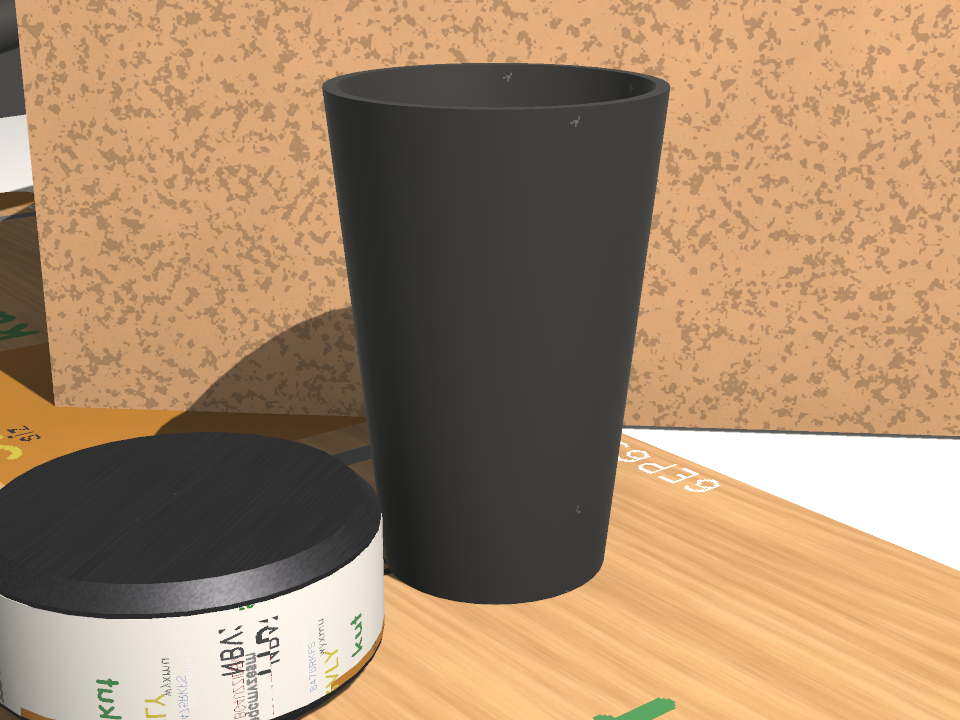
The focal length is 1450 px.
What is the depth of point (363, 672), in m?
0.303
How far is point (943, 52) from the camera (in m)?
0.397
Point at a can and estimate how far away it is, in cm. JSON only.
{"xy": [187, 580], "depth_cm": 26.6}
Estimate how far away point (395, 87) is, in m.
0.346
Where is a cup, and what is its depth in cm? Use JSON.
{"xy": [495, 308], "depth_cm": 30.1}
